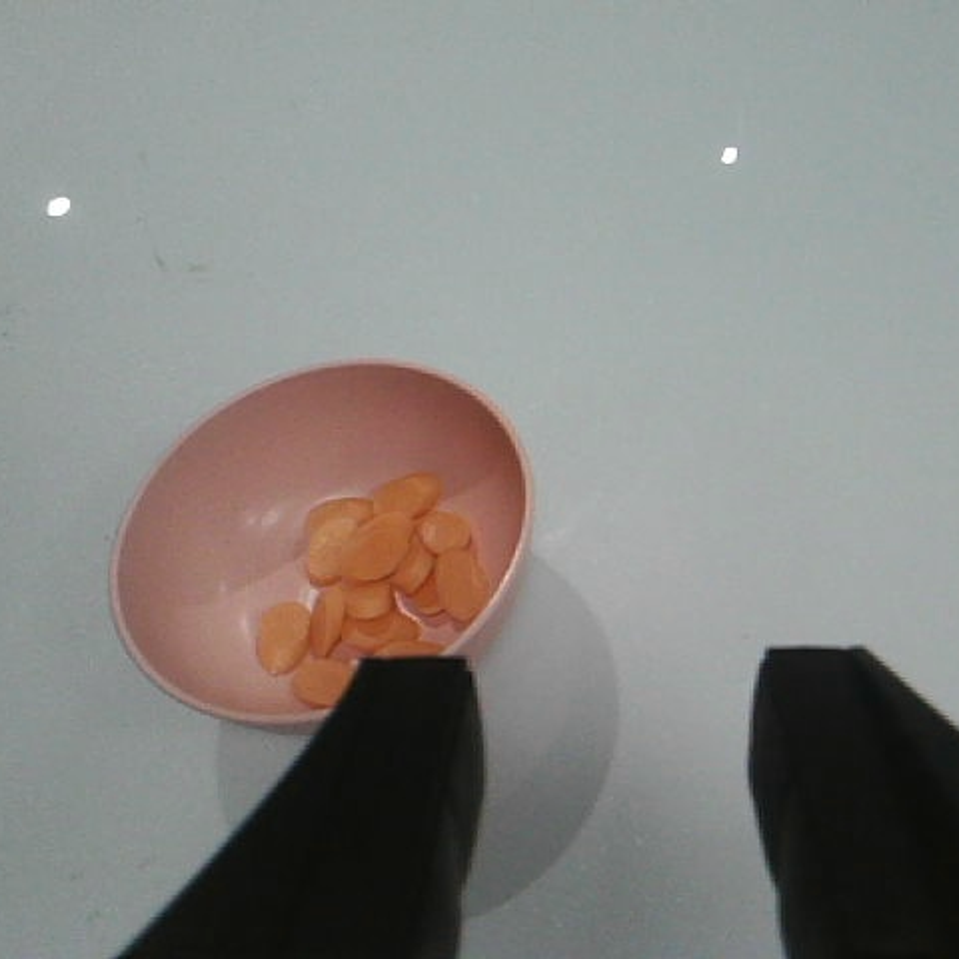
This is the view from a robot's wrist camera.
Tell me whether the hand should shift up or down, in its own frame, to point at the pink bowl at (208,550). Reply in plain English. In gripper coordinates, the vertical direction toward the pink bowl at (208,550) is down.
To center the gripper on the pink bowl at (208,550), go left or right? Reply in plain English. Relative to the gripper, the pink bowl at (208,550) is on the left.
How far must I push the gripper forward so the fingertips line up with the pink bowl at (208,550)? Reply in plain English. The axial distance from the jaws to the pink bowl at (208,550) is 20.0 centimeters.
